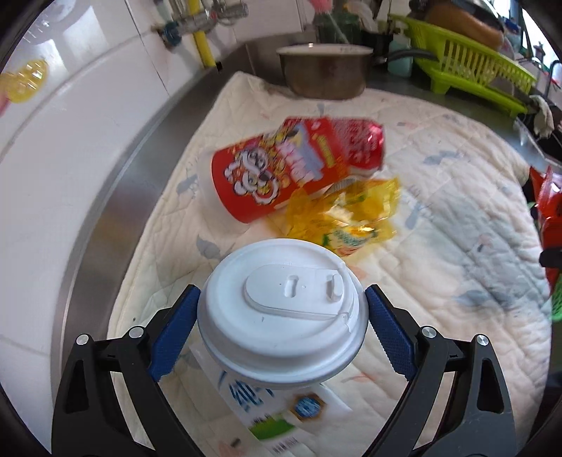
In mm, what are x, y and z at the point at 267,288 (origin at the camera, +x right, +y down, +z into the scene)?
(-7, 29, 100)

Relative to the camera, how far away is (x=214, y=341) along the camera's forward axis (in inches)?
3.36

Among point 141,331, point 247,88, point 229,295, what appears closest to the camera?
point 141,331

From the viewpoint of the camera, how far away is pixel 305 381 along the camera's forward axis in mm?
74

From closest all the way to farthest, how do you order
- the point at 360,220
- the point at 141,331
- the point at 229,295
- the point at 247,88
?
1. the point at 141,331
2. the point at 229,295
3. the point at 360,220
4. the point at 247,88

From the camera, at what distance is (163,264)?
0.196 metres

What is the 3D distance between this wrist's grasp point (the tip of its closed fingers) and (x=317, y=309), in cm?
4.2

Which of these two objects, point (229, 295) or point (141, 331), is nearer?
point (141, 331)

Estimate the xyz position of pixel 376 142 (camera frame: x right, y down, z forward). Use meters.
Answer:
(0.090, -0.082, 0.184)

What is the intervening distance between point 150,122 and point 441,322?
36.4cm

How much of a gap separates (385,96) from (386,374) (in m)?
0.442

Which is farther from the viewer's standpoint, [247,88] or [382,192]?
[247,88]

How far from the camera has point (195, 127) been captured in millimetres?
254

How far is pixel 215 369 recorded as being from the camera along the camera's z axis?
0.122 metres

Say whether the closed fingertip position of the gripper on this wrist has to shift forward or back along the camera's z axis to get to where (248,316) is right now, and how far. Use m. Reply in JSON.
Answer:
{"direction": "back", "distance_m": 0.042}

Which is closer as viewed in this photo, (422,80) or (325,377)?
(325,377)

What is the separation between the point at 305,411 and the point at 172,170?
258 millimetres

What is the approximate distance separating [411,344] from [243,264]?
8.9cm

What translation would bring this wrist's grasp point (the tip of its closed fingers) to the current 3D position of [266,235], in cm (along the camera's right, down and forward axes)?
(-1.7, -2.6, 9.0)

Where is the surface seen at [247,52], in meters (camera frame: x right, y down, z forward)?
(-0.085, -0.416, 0.386)

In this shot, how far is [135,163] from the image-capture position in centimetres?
16.6

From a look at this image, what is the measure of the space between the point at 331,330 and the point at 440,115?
420mm

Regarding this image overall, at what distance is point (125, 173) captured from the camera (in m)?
0.155

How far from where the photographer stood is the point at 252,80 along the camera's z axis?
0.378m

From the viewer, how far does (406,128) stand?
0.272 m

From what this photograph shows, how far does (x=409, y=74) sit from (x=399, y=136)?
334 mm

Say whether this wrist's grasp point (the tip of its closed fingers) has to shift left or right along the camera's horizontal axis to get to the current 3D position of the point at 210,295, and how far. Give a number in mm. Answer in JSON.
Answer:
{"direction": "left", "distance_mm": 34}
